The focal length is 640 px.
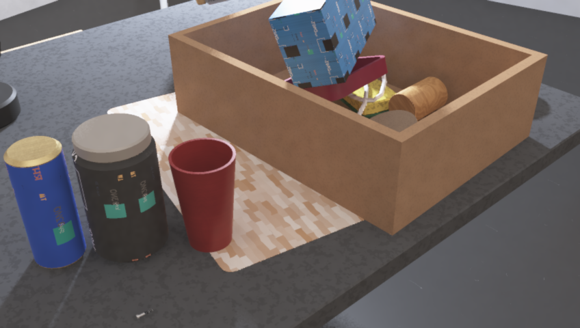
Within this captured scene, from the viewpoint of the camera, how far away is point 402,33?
37.20 inches

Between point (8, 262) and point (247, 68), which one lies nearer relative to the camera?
point (8, 262)

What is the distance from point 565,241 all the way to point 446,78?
114.6 centimetres

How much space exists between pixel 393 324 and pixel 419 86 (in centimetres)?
86.8

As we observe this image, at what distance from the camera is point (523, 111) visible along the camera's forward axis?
0.825 m

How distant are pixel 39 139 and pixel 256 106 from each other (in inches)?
10.58

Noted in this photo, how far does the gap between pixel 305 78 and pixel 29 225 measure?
0.364 metres

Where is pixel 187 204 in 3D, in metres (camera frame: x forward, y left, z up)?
(0.643, 0.104, -0.041)

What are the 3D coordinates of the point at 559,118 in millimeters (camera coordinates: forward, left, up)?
(914, -386, 65)

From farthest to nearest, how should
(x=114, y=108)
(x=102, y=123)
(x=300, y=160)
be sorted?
(x=114, y=108)
(x=300, y=160)
(x=102, y=123)

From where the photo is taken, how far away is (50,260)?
650mm

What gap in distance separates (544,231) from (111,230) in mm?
1562

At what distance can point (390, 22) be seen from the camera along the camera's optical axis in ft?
3.127

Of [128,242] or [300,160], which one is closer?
[128,242]

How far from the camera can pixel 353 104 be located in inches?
36.37

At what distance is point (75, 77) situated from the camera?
1042 mm

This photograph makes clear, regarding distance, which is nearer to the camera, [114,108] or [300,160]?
[300,160]

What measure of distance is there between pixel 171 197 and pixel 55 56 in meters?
0.496

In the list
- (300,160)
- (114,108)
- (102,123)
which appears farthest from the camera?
(114,108)

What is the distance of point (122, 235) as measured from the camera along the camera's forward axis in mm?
641

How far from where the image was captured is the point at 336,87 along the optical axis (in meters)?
0.798

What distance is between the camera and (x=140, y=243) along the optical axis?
0.653 m

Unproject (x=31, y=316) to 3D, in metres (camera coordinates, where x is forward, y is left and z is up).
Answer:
(0.606, 0.246, -0.145)
